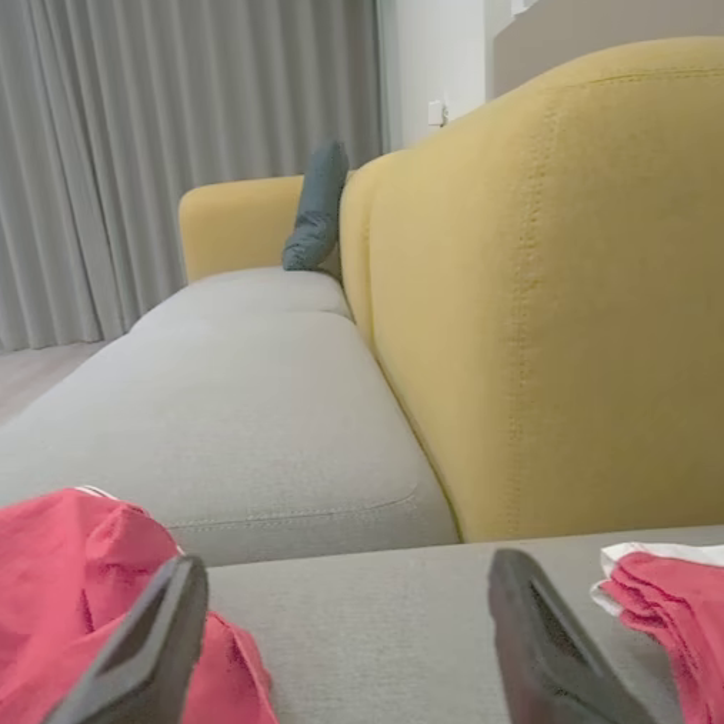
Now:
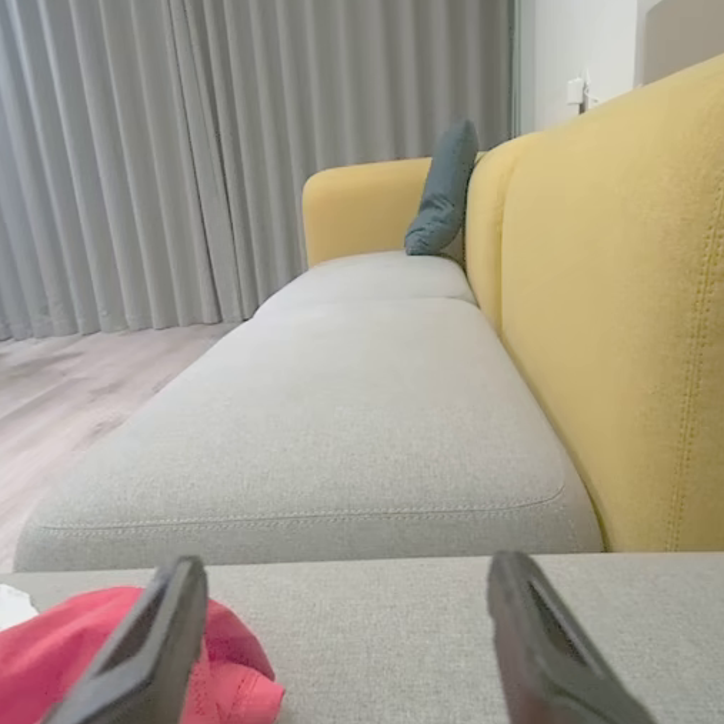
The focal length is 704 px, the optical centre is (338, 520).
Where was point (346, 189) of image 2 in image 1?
[221, 206]
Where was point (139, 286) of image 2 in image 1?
[12, 305]
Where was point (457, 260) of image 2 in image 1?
[334, 275]
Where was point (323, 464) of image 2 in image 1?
[183, 476]
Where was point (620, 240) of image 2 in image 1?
[453, 252]
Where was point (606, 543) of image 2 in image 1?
[459, 535]
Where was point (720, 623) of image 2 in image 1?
hidden
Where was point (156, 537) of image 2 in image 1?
hidden
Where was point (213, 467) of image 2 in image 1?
[70, 484]
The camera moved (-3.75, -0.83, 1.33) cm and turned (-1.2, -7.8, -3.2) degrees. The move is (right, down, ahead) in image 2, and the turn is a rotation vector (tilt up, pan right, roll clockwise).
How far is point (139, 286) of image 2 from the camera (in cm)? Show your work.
Same point in image 1: (12, 305)
Lens distortion: small
With the camera's turn undone = (12, 305) rotated by (1.2, 7.8, 3.2) degrees = (132, 285)
Shift in x = 132 − 139 = -7 px, too small to triangulate
Depth by eye ≈ 382.2 cm
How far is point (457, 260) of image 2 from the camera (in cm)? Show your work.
Same point in image 1: (334, 275)
Lens distortion: small
With the camera's turn undone = (334, 275) rotated by (1.2, 7.8, 3.2) degrees = (445, 259)
Shift in x = 445 − 457 = -12 px
Pixels from centre = 445 − 338 = 107 px
Depth = (focal length × move right − pixels from centre × move ahead) ÷ shift = (704 × (-3.75) − 107 × 1.33) ÷ (-12) = (-2640 − 142.31) ÷ (-12) = -2782.31 ÷ (-12) = 231.9 cm
